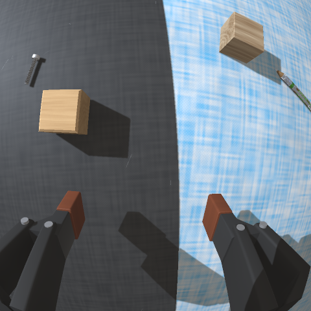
distance camera to the bolt near column 32, row 67: 5.0 in
shallower of the pencil near column 306, row 103 and the block near column 64, row 111: the block
the point at column 296, row 208 distance to camera: 6.9 in
